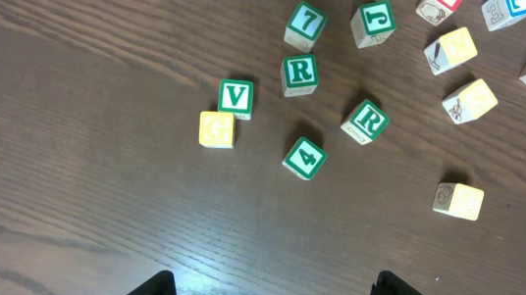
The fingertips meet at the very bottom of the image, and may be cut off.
L/R offset from the jaws to the plain yellow block @ column 216, row 122:
left by 5.1 cm
fingertips to the plain yellow block @ column 216, row 122 along approach axis:
21.2 cm
